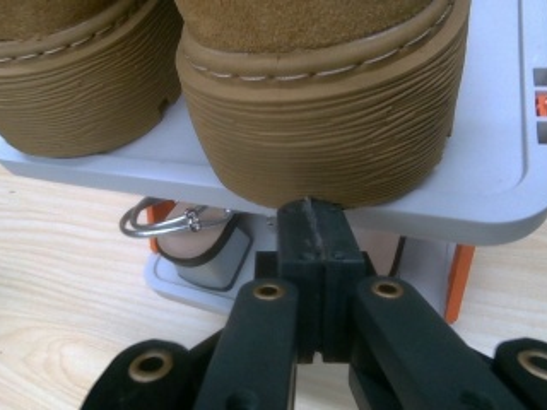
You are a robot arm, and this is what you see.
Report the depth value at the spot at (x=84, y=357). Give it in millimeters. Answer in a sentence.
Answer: Measured from the camera, the spot at (x=84, y=357) is 294 mm away.
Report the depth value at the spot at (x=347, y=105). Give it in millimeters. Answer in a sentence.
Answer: Measured from the camera, the spot at (x=347, y=105) is 90 mm away.
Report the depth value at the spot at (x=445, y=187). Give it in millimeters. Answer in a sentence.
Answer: Measured from the camera, the spot at (x=445, y=187) is 108 mm away.
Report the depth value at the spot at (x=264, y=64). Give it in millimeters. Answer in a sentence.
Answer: Measured from the camera, the spot at (x=264, y=64) is 93 mm away.
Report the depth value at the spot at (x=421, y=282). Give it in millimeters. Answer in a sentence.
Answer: Measured from the camera, the spot at (x=421, y=282) is 259 mm away.
